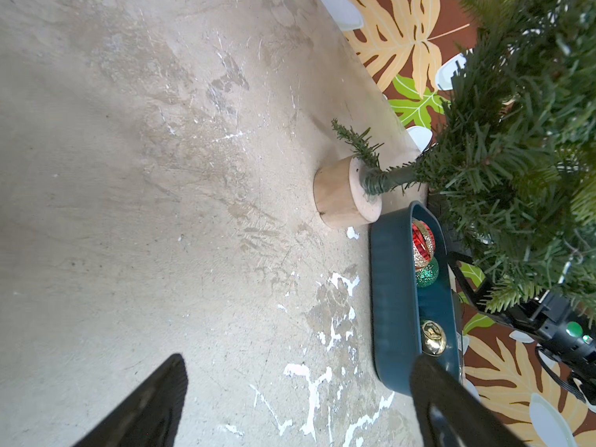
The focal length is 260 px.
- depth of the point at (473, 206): 18.7 cm.
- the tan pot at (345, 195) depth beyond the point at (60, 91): 13.3 cm.
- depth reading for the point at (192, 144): 20.0 cm.
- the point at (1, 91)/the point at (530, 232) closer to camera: The point at (1, 91).
